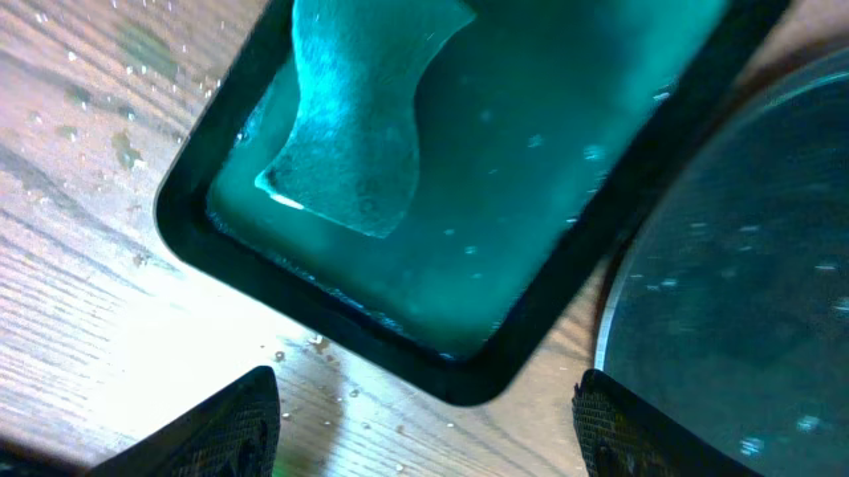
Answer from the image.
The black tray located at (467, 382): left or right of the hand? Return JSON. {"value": "right"}
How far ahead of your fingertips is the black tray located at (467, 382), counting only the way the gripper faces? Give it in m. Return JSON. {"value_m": 0.109}
